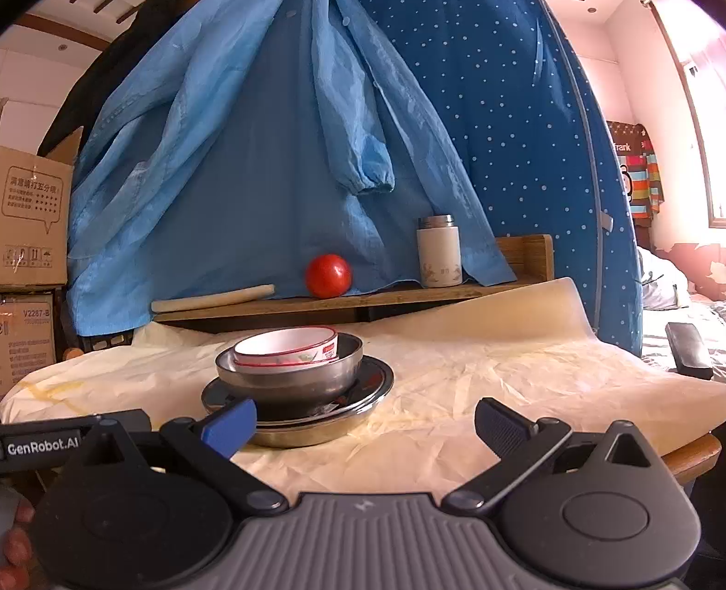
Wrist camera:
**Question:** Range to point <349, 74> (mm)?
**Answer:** 459 millimetres

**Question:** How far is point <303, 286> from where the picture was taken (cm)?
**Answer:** 57.5 centimetres

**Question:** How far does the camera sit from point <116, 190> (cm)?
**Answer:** 43.4 centimetres

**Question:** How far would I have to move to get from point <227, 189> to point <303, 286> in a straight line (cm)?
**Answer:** 23.3 centimetres

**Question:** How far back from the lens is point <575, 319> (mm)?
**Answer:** 392 millimetres

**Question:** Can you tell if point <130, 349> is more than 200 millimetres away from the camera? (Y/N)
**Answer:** Y

